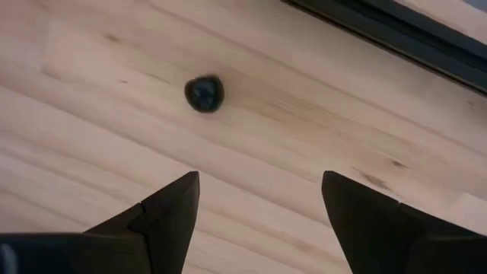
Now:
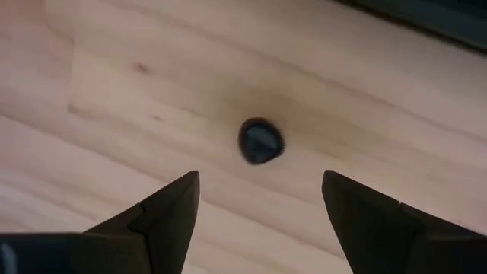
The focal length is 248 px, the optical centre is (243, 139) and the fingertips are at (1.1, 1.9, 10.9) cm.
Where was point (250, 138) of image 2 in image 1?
[195, 90]
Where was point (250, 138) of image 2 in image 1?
[195, 90]
